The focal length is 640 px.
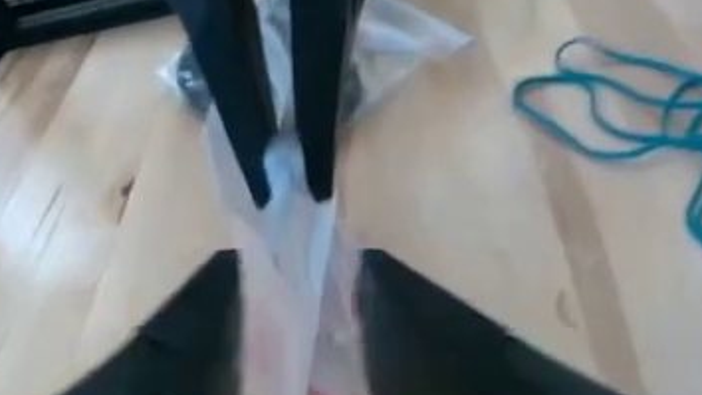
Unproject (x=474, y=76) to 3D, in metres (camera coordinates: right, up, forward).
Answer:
(0.068, 0.069, 0.376)

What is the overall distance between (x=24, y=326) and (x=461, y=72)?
27.5 cm

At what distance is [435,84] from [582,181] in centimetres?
10.6

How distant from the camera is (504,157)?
0.325 m

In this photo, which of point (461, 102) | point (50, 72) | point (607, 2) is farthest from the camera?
point (50, 72)

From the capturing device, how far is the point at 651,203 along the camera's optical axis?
0.952ft

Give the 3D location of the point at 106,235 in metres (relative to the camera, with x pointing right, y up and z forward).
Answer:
(-0.136, -0.021, 0.341)

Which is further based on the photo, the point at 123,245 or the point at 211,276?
the point at 123,245

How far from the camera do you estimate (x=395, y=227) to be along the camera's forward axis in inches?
12.09

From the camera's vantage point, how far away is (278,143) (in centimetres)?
12.9

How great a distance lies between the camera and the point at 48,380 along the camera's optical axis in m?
0.279

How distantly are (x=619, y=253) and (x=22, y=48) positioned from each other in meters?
0.497

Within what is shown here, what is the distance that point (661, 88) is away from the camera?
1.113ft

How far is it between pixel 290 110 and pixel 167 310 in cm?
6.6

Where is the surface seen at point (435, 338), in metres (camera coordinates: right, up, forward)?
(0.009, -0.016, 0.077)

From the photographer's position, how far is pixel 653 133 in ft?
1.042

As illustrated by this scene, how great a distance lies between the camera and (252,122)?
0.127 m

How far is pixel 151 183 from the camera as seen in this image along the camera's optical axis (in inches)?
14.34

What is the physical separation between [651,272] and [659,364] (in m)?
0.040

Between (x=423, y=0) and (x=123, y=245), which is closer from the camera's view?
(x=123, y=245)

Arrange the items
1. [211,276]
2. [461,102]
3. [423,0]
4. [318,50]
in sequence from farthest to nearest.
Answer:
[423,0]
[461,102]
[318,50]
[211,276]

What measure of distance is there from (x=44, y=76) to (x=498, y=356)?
503 mm

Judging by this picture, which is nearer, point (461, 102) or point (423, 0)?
point (461, 102)
